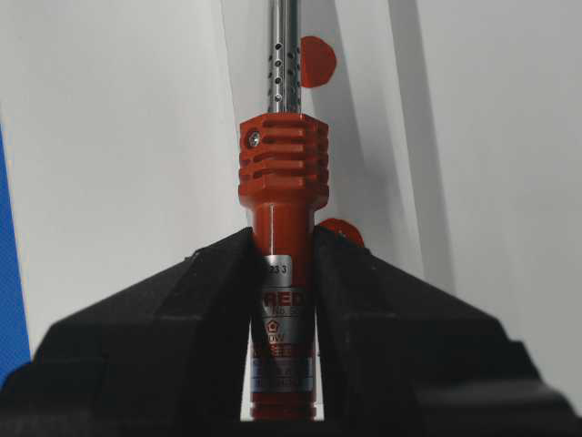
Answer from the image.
Q: How far is point (302, 165) from where the picture was taken? Use m. Digits only.
A: 0.148
Q: Checking: how far is point (152, 97) from my camera right now? Use m. Digits only.
A: 0.215
Q: what depth is point (112, 153) at
Use m. Digits only.
A: 0.214
Q: Which object, point (56, 399) or point (305, 319), has more distance to the camera?
A: point (305, 319)
Q: How far from the camera would you say point (355, 139) is? Use m. Digits only.
A: 0.190
Q: What's the camera depth reading for point (393, 407)? Use m. Digits only.
A: 0.068
Q: In the actual world, point (152, 97) is how far from point (355, 139)? Use m. Digits only.
A: 0.077
